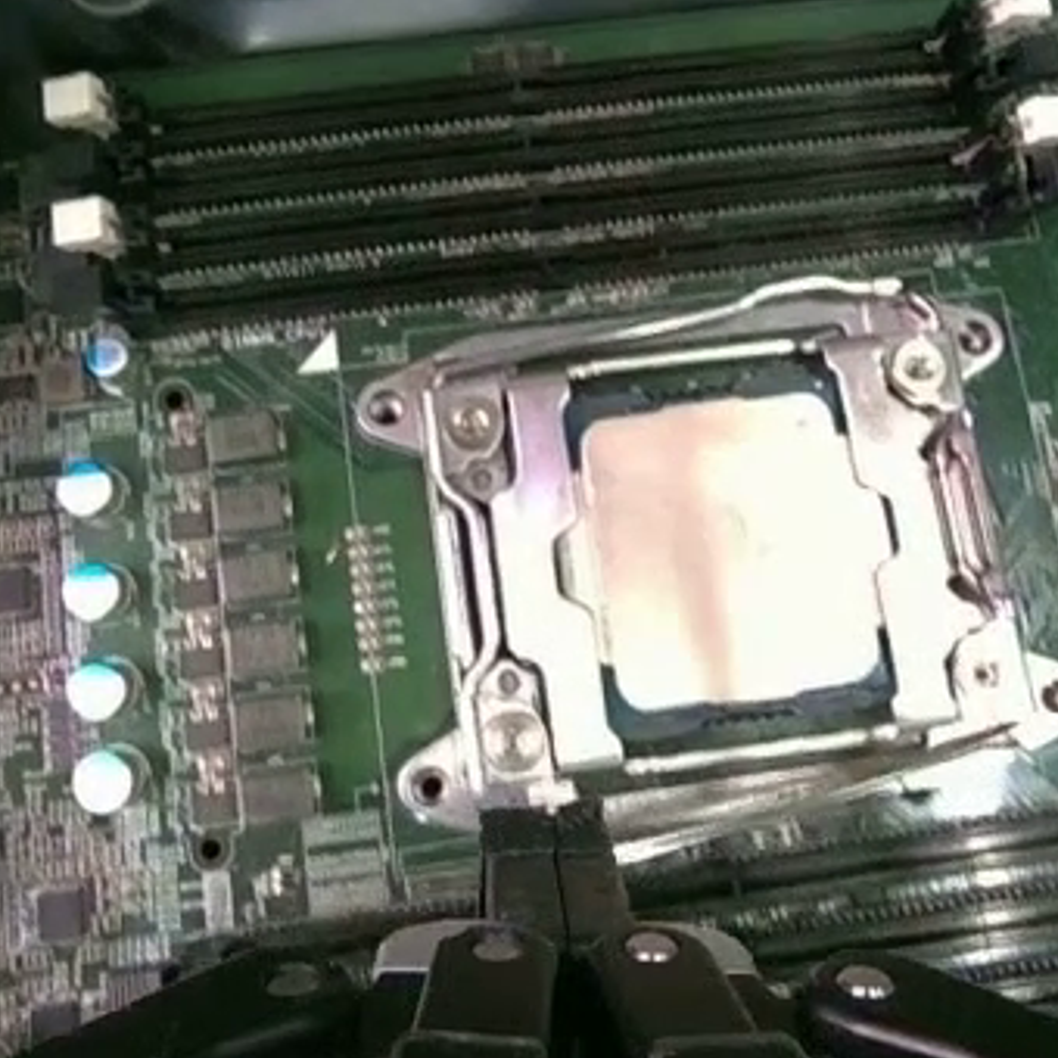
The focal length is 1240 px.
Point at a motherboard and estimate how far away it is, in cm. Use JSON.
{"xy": [875, 440], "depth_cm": 18.5}
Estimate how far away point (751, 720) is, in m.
0.180
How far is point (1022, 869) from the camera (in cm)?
17.5
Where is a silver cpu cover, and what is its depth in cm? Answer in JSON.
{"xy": [683, 552], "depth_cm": 17.9}
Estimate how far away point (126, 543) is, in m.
0.184
